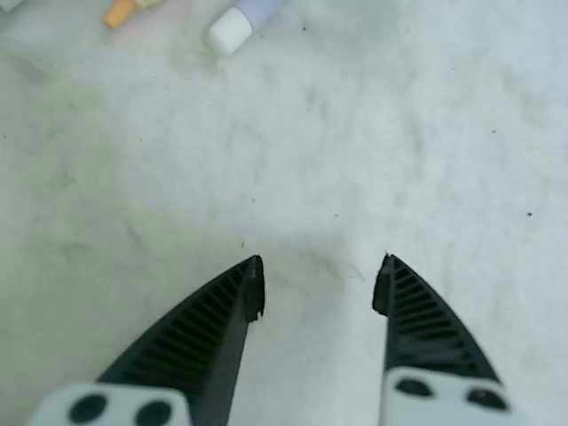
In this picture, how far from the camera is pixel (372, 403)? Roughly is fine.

about 16 centimeters

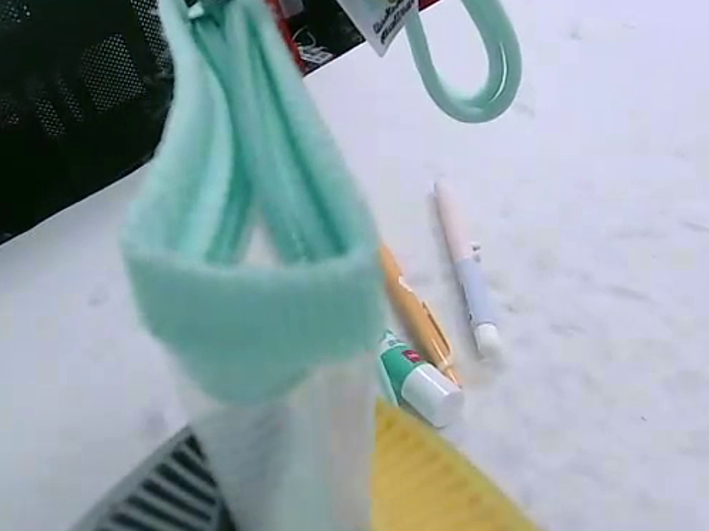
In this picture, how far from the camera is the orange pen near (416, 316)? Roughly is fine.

about 32 centimeters

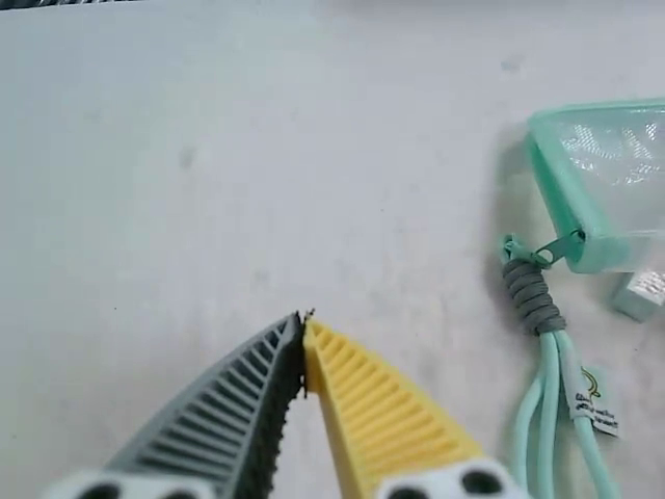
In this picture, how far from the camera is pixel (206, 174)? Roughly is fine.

about 29 centimeters

